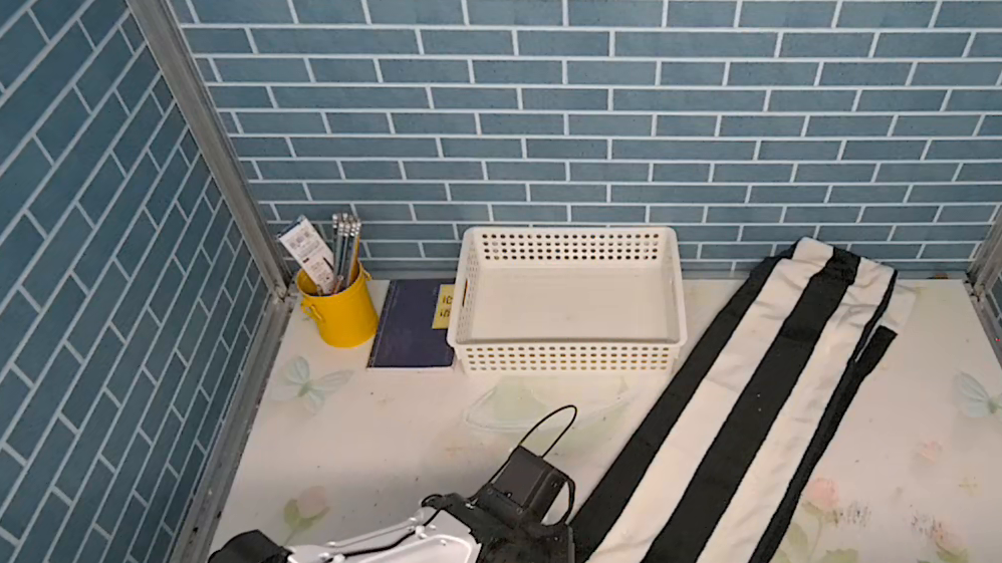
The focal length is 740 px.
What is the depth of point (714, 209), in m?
1.162
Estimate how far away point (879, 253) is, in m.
1.237
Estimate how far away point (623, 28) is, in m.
0.940
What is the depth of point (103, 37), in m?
0.840
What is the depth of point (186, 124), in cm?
100.4
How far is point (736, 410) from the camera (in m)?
1.048
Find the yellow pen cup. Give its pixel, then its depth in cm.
(347, 316), 108.4 cm
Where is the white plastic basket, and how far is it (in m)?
(529, 297), 1.200 m
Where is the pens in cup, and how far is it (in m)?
(345, 228), 1.044 m
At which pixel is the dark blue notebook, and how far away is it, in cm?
(408, 335), 113.2 cm
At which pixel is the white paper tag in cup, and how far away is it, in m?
(307, 246), 1.058 m
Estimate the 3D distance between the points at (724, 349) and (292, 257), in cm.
64.5
